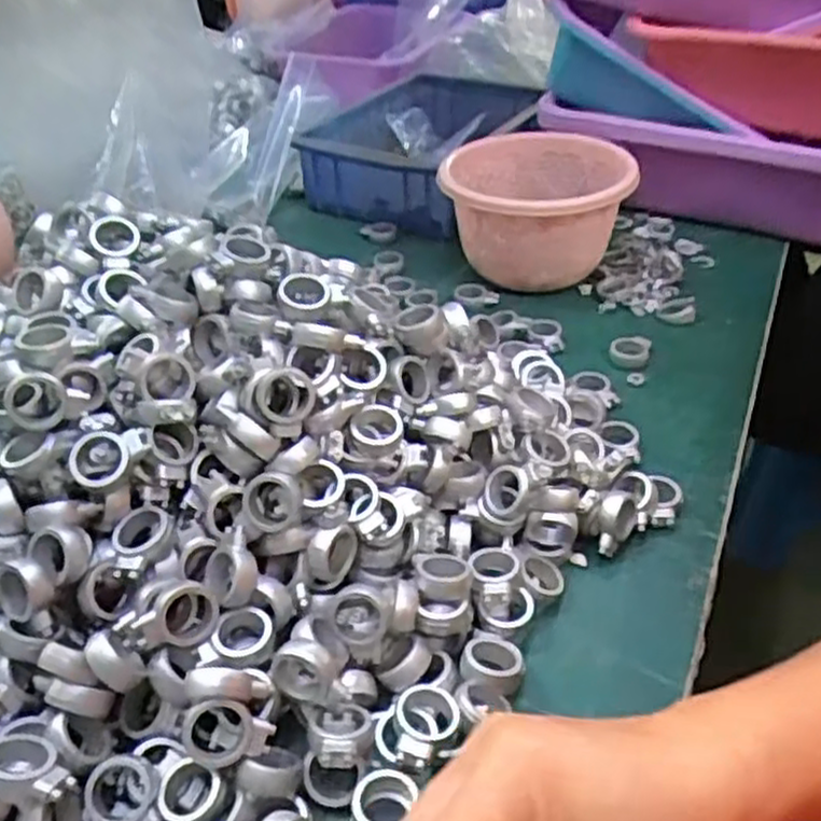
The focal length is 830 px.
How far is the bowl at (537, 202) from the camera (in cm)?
62.9
